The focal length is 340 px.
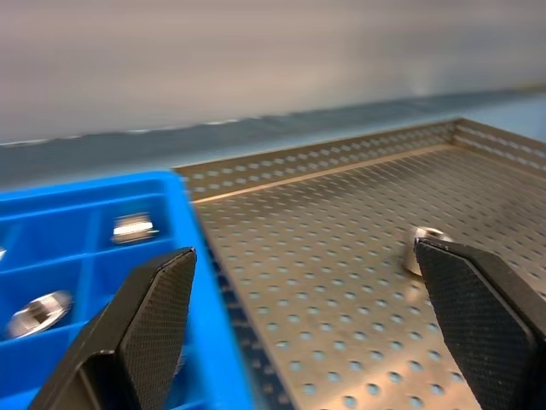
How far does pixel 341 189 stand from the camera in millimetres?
365

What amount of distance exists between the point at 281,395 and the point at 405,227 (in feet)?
0.651

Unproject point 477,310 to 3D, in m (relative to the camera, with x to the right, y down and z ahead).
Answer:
(0.045, 0.023, 0.074)

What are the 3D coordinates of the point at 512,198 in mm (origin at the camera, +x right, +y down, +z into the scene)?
(257, -8, 359)

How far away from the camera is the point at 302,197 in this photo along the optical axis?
0.346 m

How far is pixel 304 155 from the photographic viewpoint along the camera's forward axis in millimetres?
392

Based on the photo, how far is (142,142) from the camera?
1.556 feet

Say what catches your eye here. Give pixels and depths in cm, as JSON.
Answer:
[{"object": "roller", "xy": [424, 249], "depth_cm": 9.8}]

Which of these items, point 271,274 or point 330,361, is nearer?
point 330,361

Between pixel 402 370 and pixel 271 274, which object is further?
pixel 271 274

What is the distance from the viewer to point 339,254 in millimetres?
277

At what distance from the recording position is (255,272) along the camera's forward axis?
25.6cm

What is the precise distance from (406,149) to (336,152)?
116mm

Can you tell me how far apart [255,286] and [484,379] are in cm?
18.4

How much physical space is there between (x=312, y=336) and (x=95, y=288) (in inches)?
5.24

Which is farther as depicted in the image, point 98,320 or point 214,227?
point 214,227

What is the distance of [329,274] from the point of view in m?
0.257

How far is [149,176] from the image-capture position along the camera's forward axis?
0.258 m
